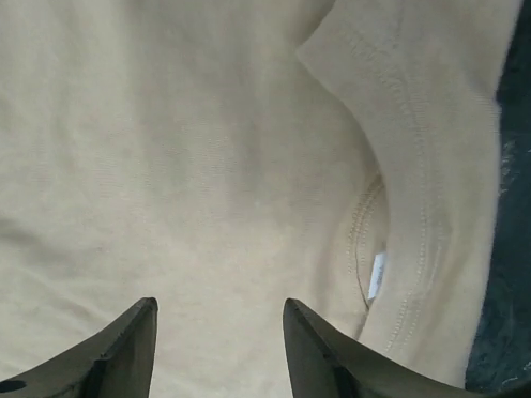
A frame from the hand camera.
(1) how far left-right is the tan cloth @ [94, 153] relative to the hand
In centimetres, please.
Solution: left by 5.8cm
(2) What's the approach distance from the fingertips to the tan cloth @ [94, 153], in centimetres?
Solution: 8.0cm
